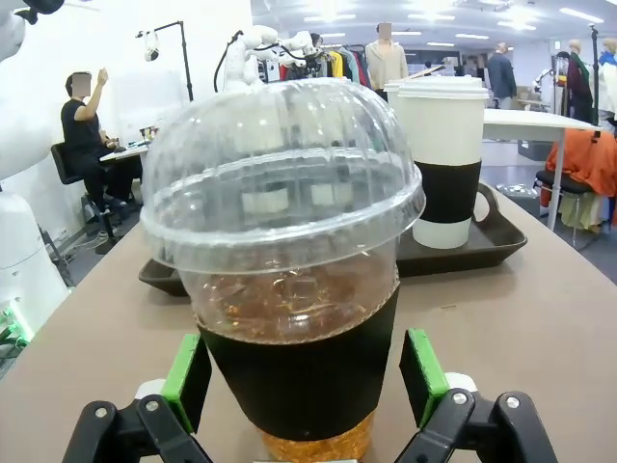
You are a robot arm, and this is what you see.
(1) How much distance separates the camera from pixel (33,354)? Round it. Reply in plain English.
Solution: I'd say 25 centimeters.
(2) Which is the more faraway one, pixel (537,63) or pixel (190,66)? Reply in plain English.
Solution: Pixel (537,63), by depth.
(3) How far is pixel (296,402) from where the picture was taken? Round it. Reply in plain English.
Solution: It's 11 centimeters away.
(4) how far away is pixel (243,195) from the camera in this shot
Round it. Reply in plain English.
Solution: Roughly 8 centimeters from the viewpoint.
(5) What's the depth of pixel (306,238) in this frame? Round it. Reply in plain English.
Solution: 8 centimeters or so.
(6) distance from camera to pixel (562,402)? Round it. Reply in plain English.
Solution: Maybe 16 centimeters.
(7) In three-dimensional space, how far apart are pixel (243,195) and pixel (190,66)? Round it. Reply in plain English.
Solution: Close to 256 centimeters.
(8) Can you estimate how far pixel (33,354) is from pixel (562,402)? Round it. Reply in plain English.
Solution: Roughly 43 centimeters.
